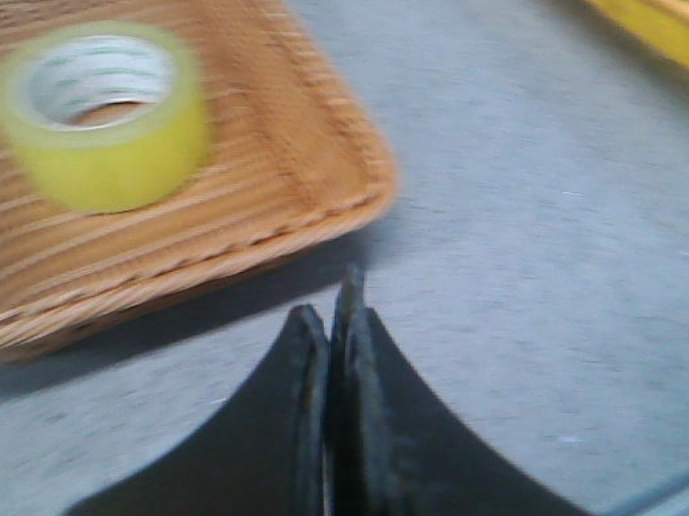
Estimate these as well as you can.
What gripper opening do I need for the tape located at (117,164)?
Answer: Somewhere near 10.2 centimetres.
